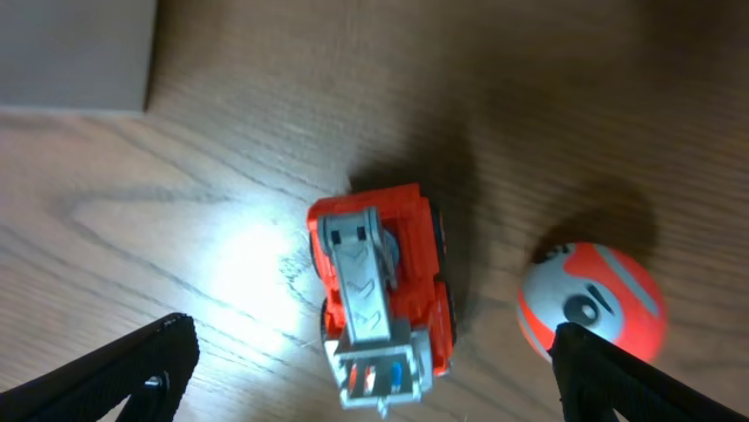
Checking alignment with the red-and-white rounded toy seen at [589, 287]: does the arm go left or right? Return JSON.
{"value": "right"}
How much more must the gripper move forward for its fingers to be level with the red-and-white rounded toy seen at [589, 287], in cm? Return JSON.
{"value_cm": 5.1}
